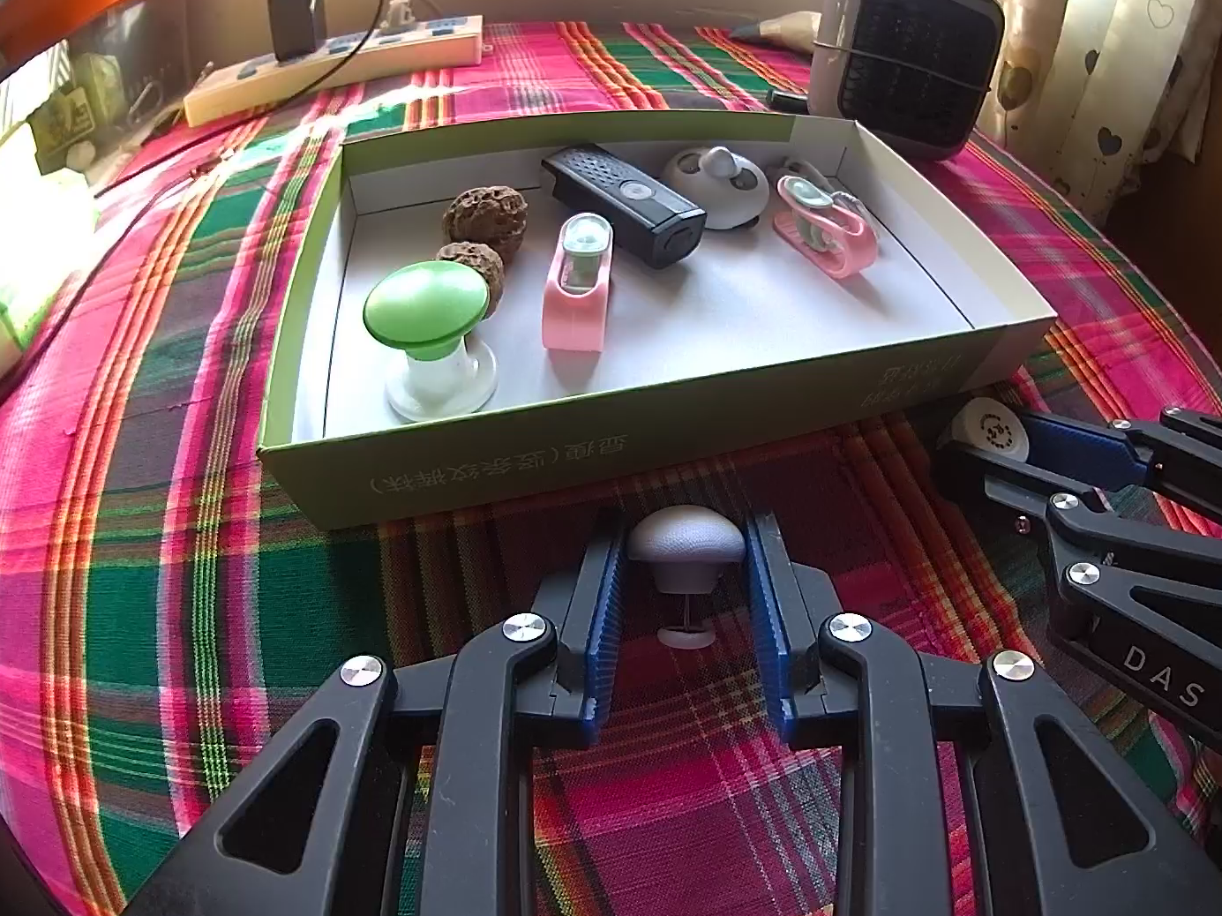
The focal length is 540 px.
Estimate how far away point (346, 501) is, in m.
0.104
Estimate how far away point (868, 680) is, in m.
0.066
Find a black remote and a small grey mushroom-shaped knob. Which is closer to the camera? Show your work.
Black remote: at (655, 225), depth ≈ 17.4 cm
Small grey mushroom-shaped knob: at (685, 544), depth ≈ 10.6 cm
Comparison: 10.6 < 17.4
Answer: small grey mushroom-shaped knob
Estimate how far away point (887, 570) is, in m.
0.132
